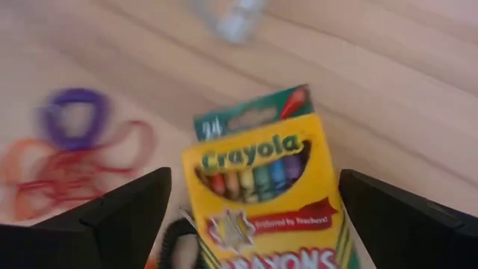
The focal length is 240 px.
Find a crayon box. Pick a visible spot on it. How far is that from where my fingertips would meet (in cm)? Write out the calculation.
Where the fingertips would meet: at (260, 177), depth ≈ 10.9 cm
Crayon box: at (271, 224), depth ≈ 11.2 cm
Forward = object depth − fingertip depth = 11.2 − 10.9 = 0.3 cm
Right of the fingertips ≈ 0.5 cm
Down from the fingertips ≈ 2.2 cm
Straight-line distance = √(forward² + right² + down²) = √(0.3² + 0.5² + 2.2²) = 2.3 cm
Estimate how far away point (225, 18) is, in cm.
14.8
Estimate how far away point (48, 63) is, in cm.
18.9
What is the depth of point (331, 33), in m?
0.131
